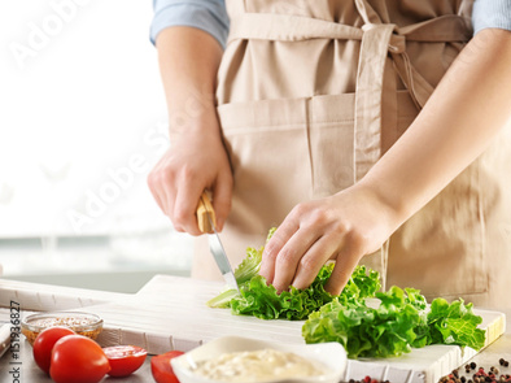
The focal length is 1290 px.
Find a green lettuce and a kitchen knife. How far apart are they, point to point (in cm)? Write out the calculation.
Green lettuce: at (353, 310), depth ≈ 109.5 cm
Kitchen knife: at (213, 239), depth ≈ 134.2 cm
Gap across the image ≈ 15.1 cm
Depth gap = 134.2 - 109.5 = 24.7 cm
Straight-line distance = sqrt(gap across the image^2 + depth gap^2) = sqrt(15.1^2 + 24.7^2) = 28.9 cm
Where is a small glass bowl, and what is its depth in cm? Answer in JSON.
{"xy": [62, 320], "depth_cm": 115.7}
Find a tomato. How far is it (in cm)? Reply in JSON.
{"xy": [78, 362], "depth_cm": 103.0}
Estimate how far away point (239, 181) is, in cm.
144.1
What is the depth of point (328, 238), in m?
1.190
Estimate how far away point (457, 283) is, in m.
1.397
